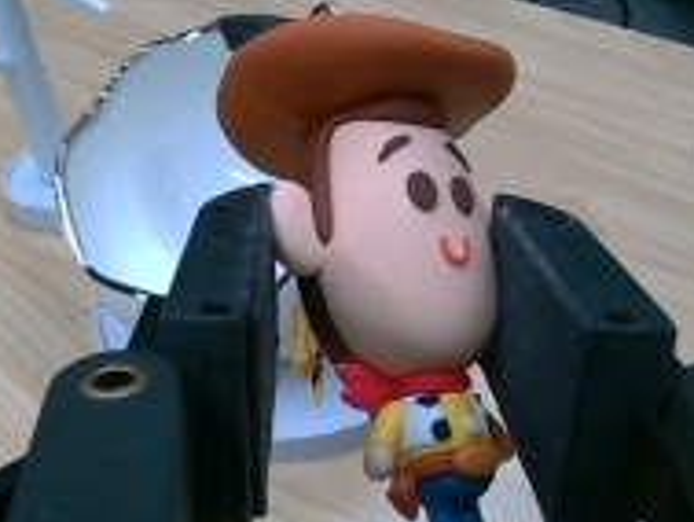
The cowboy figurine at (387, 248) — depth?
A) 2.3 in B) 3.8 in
B)
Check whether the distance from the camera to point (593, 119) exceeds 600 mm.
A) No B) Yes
A)
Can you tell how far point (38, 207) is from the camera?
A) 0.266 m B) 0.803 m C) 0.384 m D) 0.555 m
C)
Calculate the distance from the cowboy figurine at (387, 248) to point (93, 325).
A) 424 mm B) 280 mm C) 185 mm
B)
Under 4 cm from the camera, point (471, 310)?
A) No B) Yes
A)
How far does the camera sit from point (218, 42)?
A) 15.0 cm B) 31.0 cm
B)
